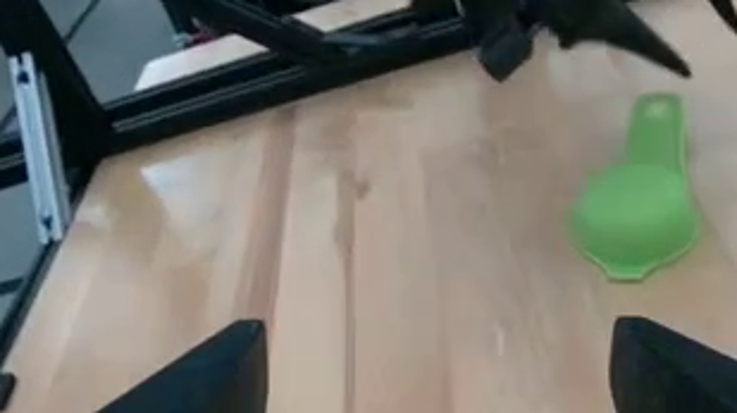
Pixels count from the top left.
**What would the coordinates of the green measuring cup be in the camera's reference frame (x right, y down, z forward), in cm?**
12.9, 0.2, 36.2

